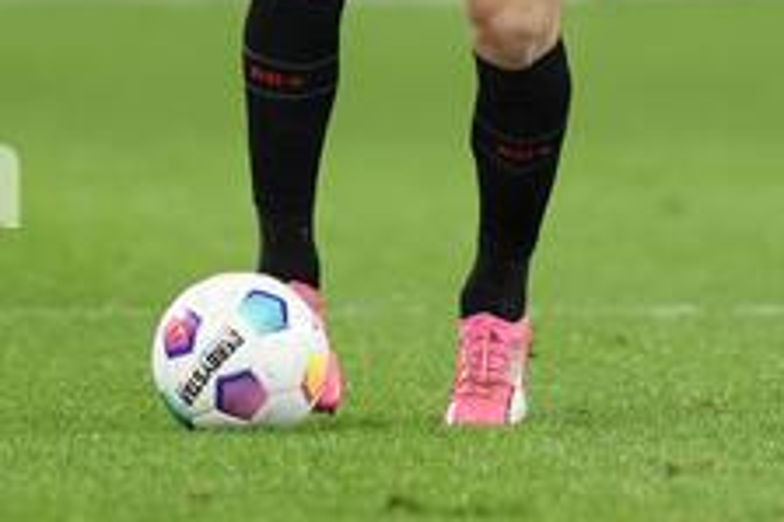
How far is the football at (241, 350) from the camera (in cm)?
747.7
